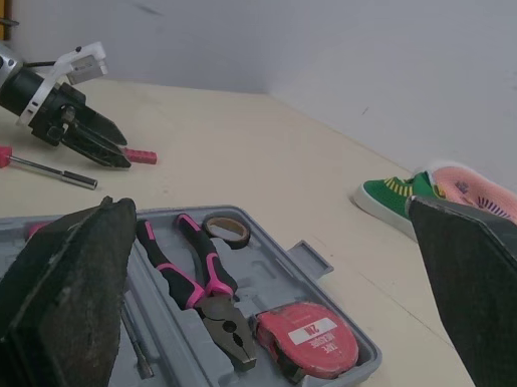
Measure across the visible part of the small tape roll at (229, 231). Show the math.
Physical span: about 4.3 cm
Endpoints: (206, 219), (248, 241)
Apparent span = sqrt((248 - 206)^2 + (241 - 219)^2) = 47 px
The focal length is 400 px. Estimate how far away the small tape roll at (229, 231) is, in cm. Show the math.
Depth = focal length * physical span / apparent span = 400 * 4.3 / 47 = 36.6 cm
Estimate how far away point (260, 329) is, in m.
0.255
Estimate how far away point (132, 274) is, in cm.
26.1
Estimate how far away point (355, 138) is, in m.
0.807
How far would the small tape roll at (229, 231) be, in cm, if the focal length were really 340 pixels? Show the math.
Depth = focal length * physical span / apparent span = 340 * 4.3 / 47 = 31.1 cm
